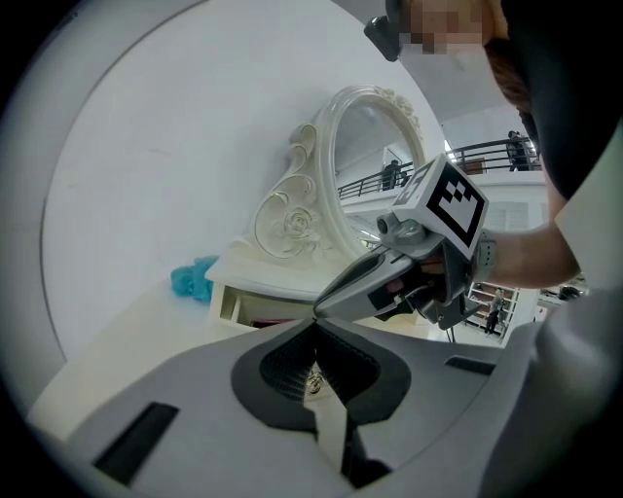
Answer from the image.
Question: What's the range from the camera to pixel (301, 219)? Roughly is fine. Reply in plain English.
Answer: It's 29 cm away.

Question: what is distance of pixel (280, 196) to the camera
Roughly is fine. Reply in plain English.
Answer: Its depth is about 28 cm.

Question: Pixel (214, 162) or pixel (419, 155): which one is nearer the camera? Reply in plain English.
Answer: Pixel (214, 162) is nearer.

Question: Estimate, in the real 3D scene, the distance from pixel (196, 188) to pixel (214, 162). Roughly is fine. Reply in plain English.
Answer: About 7 cm.

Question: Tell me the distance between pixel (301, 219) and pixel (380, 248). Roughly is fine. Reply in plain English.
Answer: Around 17 cm, point to point.

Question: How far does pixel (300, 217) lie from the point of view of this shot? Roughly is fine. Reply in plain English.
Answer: Around 29 cm.

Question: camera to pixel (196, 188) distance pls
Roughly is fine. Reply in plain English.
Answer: Around 24 cm.

